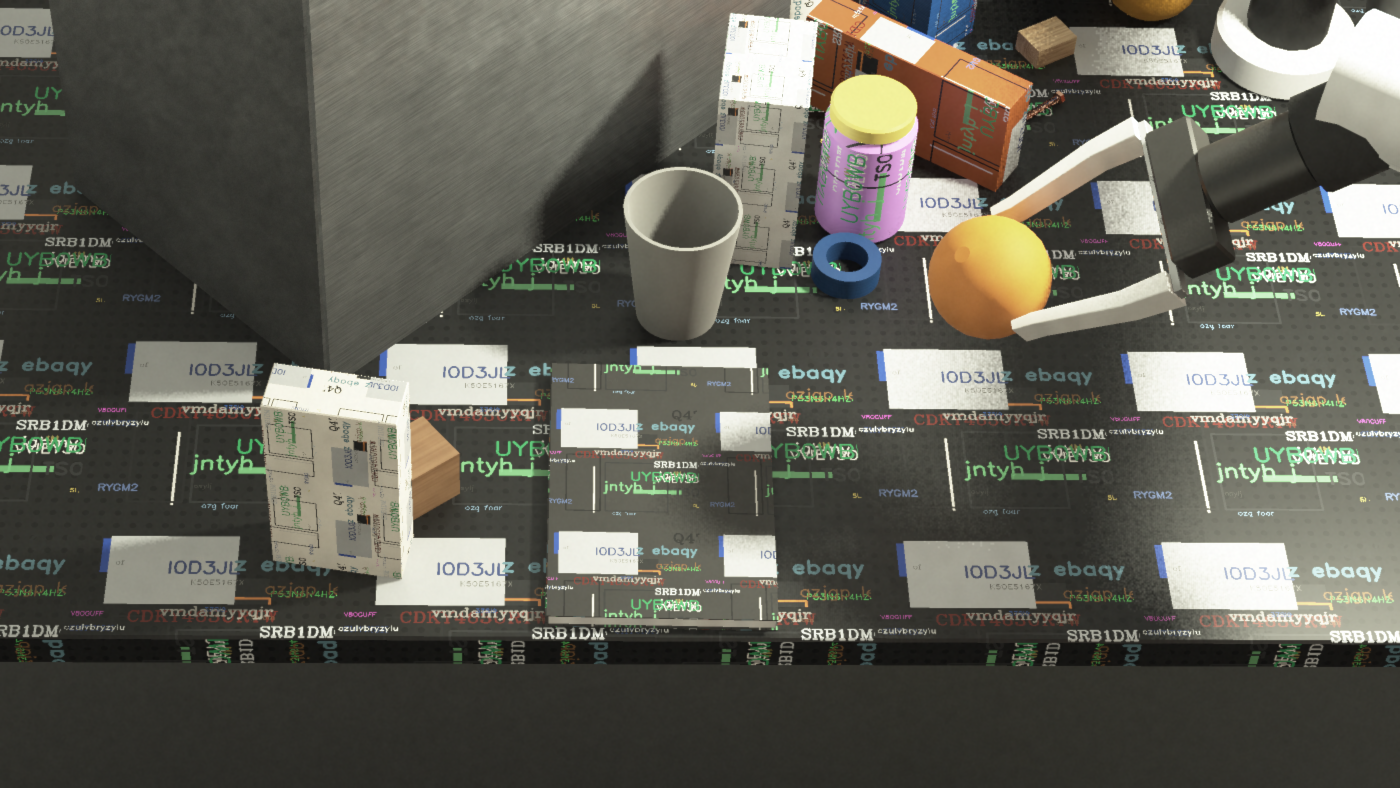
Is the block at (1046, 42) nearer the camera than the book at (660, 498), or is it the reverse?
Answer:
The book is nearer the lens.
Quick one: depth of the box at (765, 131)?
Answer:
Estimated at 7.0 ft.
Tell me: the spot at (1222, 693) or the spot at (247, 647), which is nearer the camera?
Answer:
The spot at (247, 647), I think.
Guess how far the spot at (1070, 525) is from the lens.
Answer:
6.9 ft.
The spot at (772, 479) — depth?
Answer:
About 6.9 ft from the camera.
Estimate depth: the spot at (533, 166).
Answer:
I'd say 7.2 ft.
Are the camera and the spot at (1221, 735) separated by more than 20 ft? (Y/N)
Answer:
N
